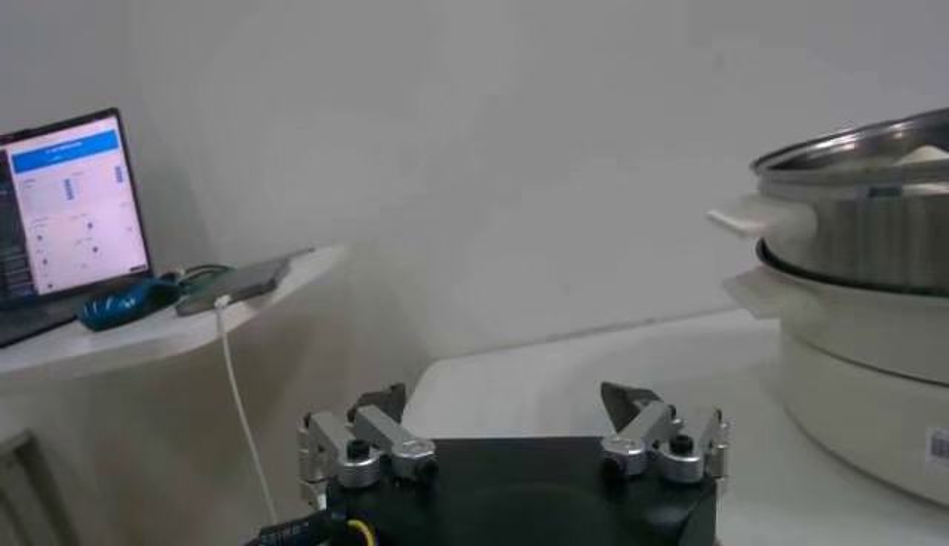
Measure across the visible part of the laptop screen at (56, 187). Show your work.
Physical size ≈ 23.1 cm
Edges: (44, 126), (77, 286)
Apparent size = sqrt((77 - 44)^2 + (286 - 126)^2) = 163 px
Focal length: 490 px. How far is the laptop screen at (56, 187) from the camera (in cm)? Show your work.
Distance from the camera = focal length * physical size / apparent size = 490 * 23.1 / 163 = 69.4 cm
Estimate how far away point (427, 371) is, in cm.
70.6
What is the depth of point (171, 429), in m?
0.90
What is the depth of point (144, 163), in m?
0.76
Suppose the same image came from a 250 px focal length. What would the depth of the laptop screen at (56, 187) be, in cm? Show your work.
Distance from the camera = focal length * physical size / apparent size = 250 * 23.1 / 163 = 35.4 cm
